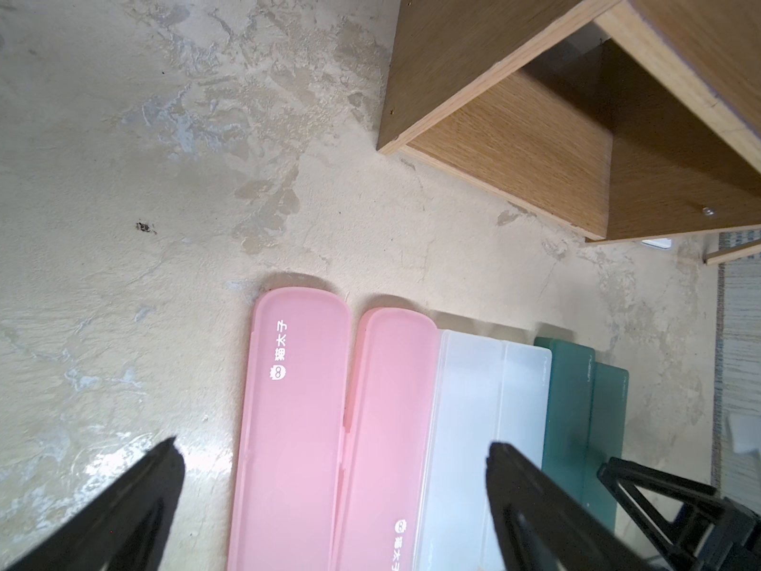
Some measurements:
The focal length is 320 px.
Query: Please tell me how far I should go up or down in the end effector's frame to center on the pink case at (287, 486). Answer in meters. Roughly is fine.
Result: Go 0.13 m down.
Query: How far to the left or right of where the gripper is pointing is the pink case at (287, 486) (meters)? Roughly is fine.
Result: I'd say 0.04 m left.
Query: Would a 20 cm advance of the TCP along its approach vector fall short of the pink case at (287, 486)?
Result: Nope
